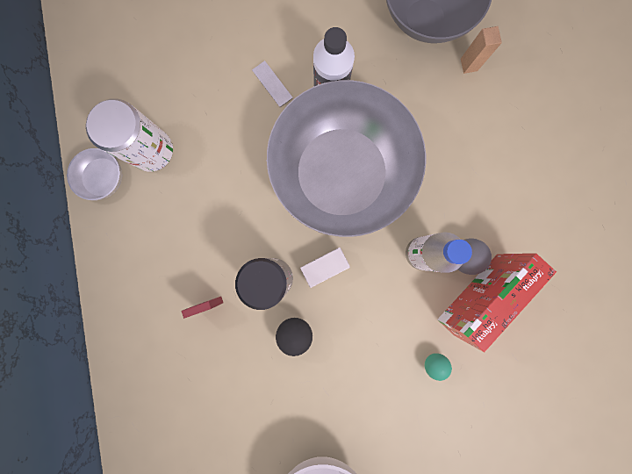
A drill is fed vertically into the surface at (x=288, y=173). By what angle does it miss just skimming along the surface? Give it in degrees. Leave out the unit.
46
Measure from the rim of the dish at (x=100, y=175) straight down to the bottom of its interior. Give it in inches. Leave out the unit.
0.8
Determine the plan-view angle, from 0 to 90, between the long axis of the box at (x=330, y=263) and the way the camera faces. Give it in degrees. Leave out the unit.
63
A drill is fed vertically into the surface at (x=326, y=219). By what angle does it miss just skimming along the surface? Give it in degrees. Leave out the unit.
47
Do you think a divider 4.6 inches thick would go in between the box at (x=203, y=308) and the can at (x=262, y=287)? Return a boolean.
false
